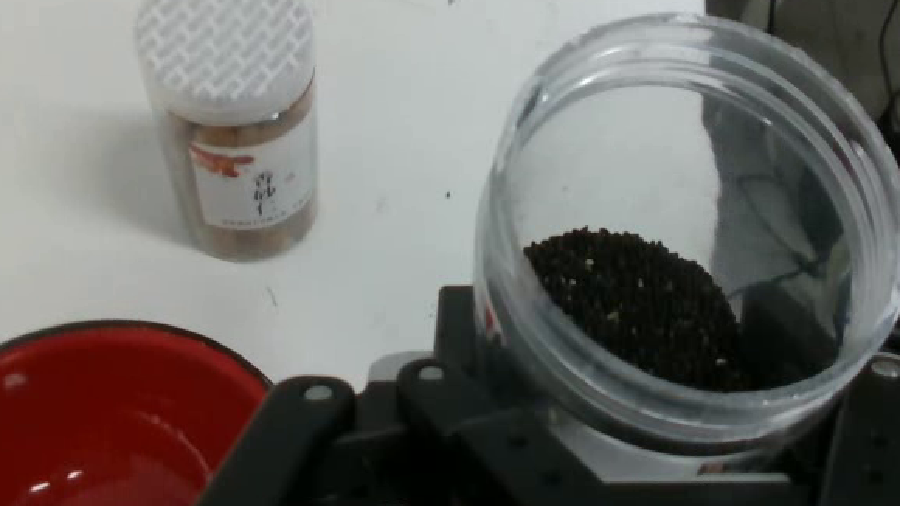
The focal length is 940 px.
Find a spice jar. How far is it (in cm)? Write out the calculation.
Location: (224, 34)
Edges: (158, 126), (314, 100)
Size in the image = sqrt((314 - 158)^2 + (126 - 100)^2) = 158 px
Real size: about 5.9 cm
Distance from the camera = focal length * real size / size in the image = 940 * 5.9 / 158 = 35.1 cm
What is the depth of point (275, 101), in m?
0.34
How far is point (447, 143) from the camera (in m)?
0.48
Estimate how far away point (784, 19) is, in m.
1.30
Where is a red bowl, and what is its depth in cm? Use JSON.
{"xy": [100, 426], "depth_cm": 36.0}
